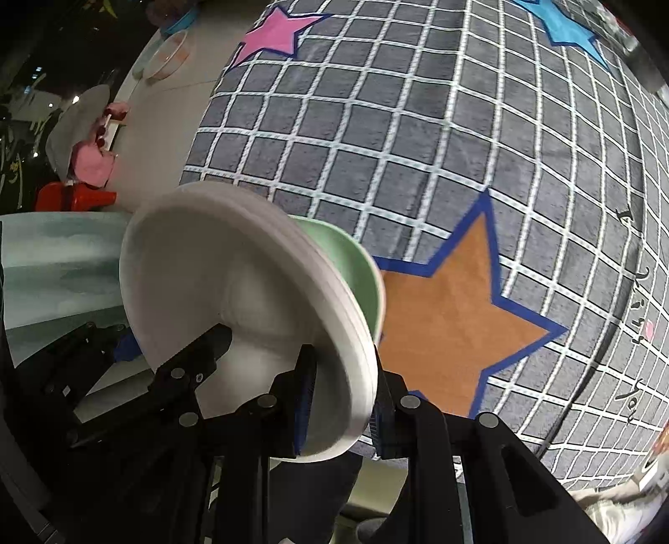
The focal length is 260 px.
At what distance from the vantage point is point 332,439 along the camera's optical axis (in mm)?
104

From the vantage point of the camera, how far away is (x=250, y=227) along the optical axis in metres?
0.079

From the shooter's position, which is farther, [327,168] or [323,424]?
[327,168]

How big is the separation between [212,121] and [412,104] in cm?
30.1

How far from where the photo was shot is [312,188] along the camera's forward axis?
11.09 inches

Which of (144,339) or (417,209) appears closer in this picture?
(144,339)

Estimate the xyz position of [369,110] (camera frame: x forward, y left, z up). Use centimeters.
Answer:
(25.0, -4.0, 20.0)

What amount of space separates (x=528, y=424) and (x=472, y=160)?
331mm

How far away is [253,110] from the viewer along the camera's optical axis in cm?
29.6

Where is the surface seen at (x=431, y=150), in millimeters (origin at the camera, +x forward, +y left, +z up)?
(237, -103, 141)

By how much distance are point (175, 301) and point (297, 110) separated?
27.4 centimetres

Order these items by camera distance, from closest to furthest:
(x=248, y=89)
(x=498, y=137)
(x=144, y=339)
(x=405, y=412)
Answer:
(x=405, y=412) < (x=144, y=339) < (x=498, y=137) < (x=248, y=89)

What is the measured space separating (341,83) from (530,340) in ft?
1.249

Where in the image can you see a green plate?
[354,267]

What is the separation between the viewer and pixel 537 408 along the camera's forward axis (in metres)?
0.217

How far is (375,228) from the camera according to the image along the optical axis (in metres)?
0.266

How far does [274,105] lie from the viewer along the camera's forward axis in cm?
28.6

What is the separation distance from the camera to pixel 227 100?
11.95 inches
